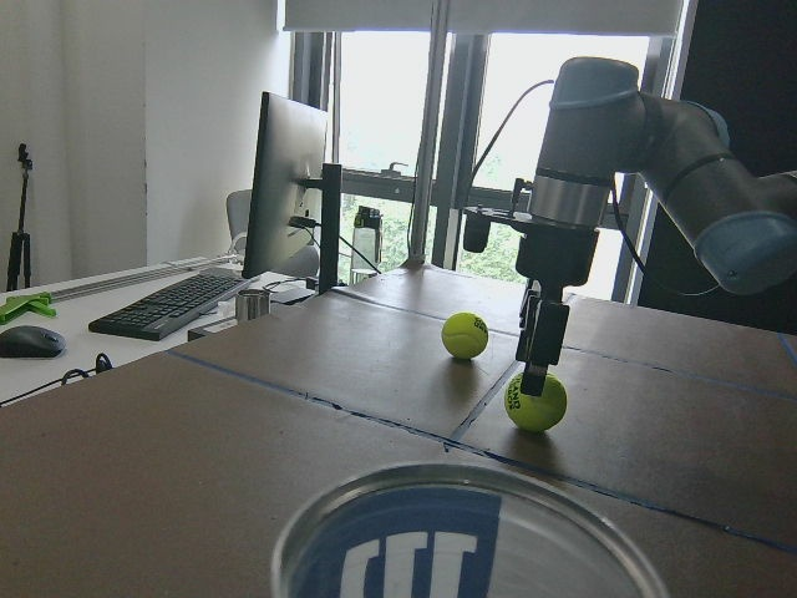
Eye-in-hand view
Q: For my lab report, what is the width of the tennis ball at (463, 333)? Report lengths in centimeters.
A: 6.4 centimeters
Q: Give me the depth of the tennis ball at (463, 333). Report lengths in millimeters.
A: 802 millimeters
